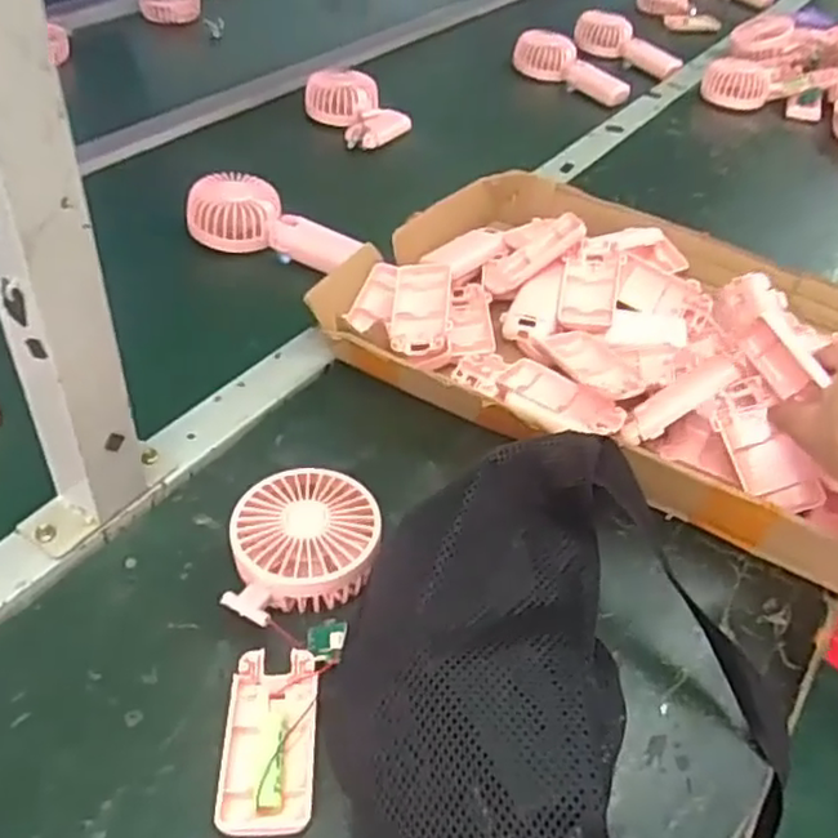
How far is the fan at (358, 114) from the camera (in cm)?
100.0
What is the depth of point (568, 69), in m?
1.131
